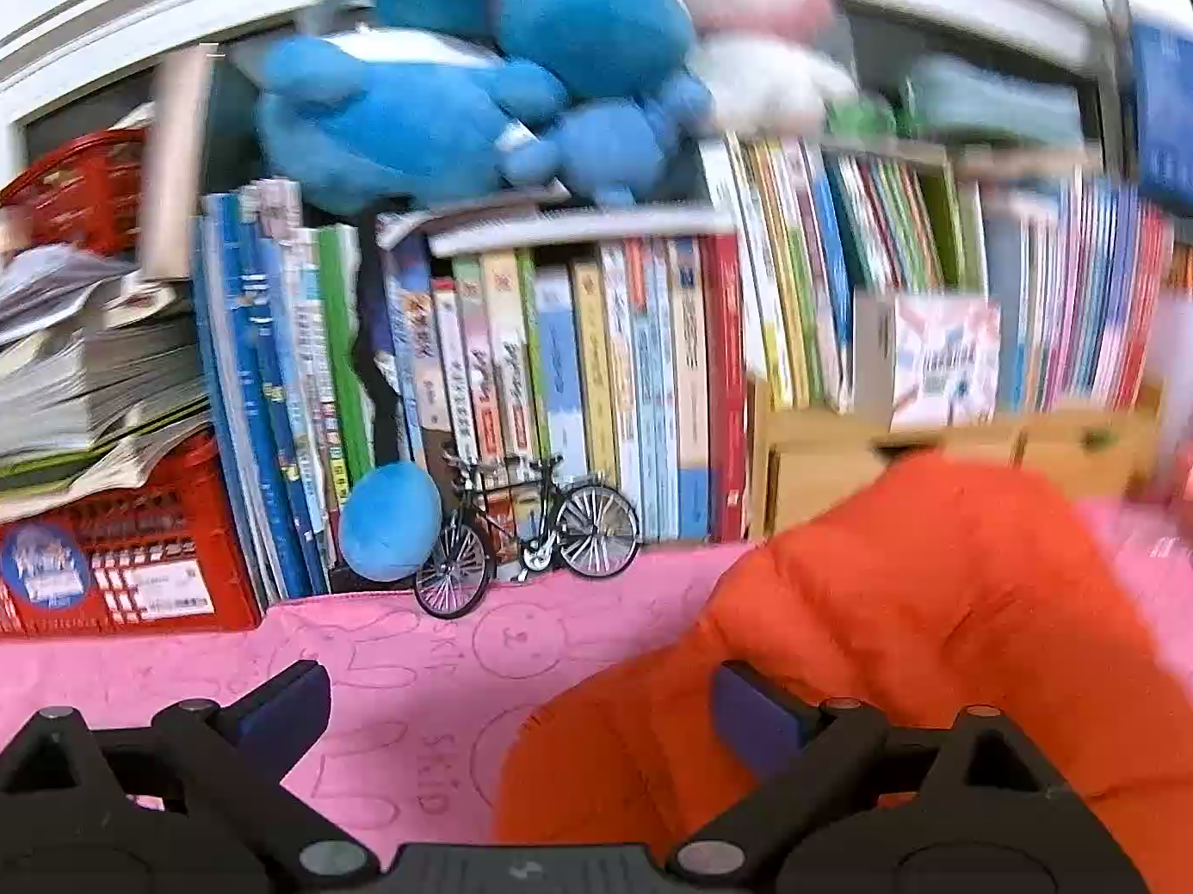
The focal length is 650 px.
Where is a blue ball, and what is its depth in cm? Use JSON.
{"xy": [390, 519], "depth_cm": 38.6}
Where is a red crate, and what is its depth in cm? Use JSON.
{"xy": [132, 561], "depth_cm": 40.1}
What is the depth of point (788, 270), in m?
0.431
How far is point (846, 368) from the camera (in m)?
0.460
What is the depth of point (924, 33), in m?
0.436
